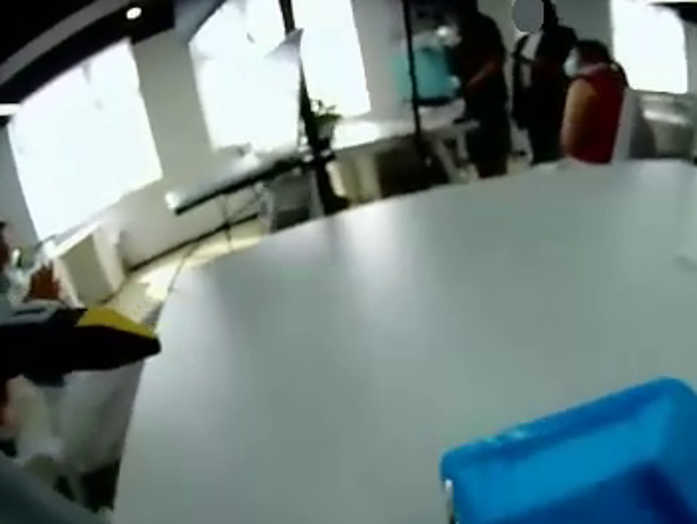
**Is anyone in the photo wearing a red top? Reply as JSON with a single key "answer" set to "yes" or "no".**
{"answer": "yes"}

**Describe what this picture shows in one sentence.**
A tilted, blurry view across a large pale table with a blue plastic bin at the lower right, a black-and-yellow gripper tip at the left, and people near bright windows in the background.

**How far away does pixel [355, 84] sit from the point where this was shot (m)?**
4.01 m

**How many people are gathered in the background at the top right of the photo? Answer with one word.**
Three

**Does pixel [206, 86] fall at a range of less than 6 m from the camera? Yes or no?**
Yes

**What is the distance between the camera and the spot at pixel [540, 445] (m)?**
0.15 m

